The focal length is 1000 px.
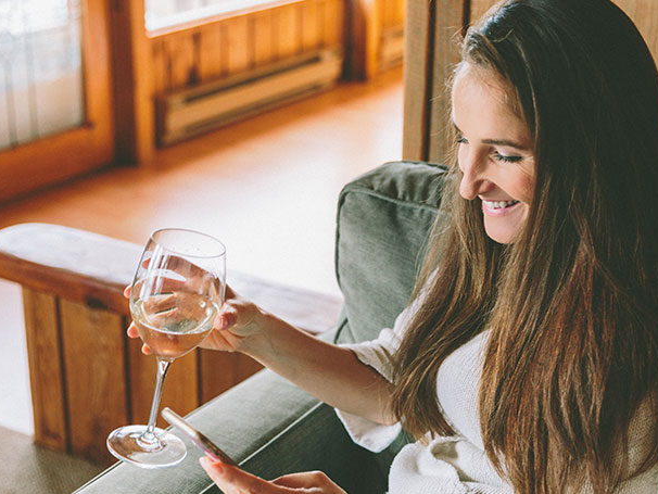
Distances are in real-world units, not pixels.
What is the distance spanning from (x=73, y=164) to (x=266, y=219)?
0.95 metres

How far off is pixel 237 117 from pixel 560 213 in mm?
4257

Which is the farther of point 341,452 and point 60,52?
point 60,52

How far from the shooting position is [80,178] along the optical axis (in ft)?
14.0

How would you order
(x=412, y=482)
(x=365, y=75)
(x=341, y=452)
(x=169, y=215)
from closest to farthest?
(x=412, y=482), (x=341, y=452), (x=169, y=215), (x=365, y=75)

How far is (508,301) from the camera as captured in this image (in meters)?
1.09

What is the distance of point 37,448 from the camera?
2414mm

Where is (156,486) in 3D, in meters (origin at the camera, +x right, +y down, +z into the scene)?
(-0.21, 0.29, 1.21)

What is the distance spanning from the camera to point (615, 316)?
3.30ft

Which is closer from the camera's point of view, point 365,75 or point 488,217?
point 488,217

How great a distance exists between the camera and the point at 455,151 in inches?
51.0

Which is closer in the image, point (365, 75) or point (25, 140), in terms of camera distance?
point (25, 140)

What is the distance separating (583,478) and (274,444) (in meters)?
0.48

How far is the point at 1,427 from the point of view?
8.25 feet

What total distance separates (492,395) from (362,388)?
0.90 feet

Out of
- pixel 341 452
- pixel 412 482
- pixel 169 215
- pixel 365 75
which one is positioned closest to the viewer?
pixel 412 482

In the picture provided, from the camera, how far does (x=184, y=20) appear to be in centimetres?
474

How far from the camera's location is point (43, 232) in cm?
210

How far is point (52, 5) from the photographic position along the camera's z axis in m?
4.03

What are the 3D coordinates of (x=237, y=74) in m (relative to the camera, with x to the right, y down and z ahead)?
(-0.47, -0.88, 5.15)

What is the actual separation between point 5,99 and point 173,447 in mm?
3121

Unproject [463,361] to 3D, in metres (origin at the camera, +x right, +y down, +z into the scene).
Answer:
(0.16, 0.14, 1.18)

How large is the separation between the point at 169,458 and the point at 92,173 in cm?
341
